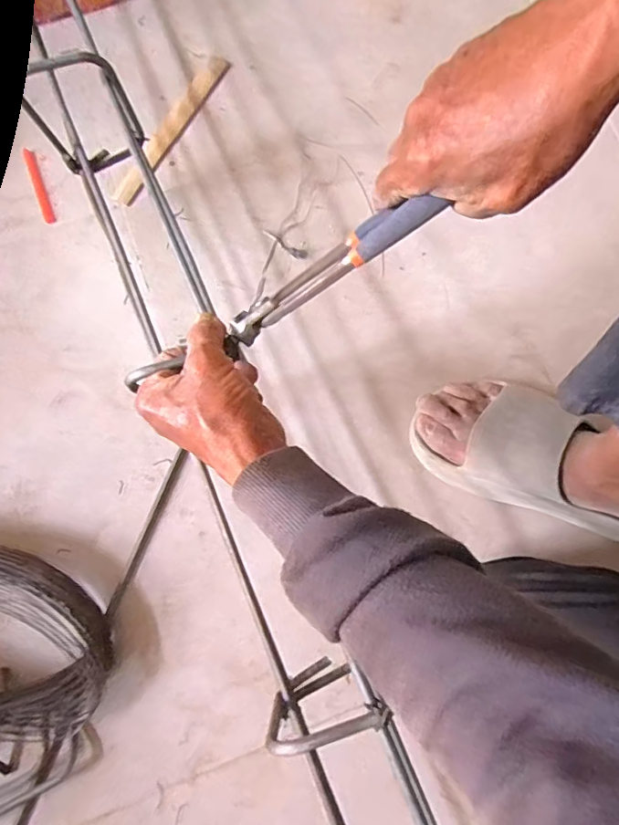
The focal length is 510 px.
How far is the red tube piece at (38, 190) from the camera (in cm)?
61.5
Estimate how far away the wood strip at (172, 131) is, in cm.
63.7
